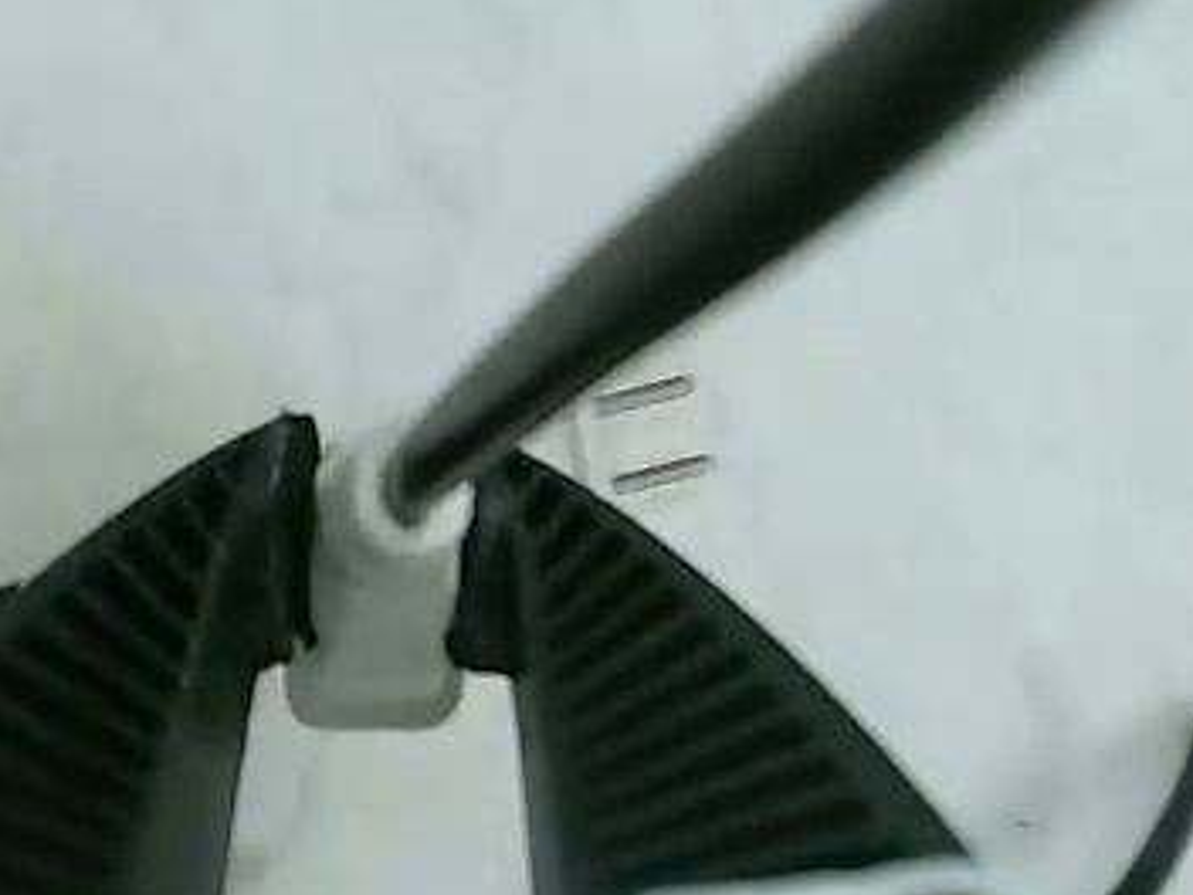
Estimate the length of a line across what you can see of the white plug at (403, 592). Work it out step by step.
Actual size ≈ 1.3 cm
Opposite edges: (311, 587), (460, 596)
Size in pixels = √((460 - 311)² + (596 - 587)²) = 149 px
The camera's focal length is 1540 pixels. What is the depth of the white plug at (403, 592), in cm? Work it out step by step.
Distance from the camera = focal length · actual size / size in pixels = 1540 · 1.3 / 149 = 13.4 cm
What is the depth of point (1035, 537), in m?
0.21
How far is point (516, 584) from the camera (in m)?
0.12
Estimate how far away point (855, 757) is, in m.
0.09
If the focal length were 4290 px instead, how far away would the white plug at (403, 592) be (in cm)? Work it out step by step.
Distance from the camera = focal length · actual size / size in pixels = 4290 · 1.3 / 149 = 37.4 cm
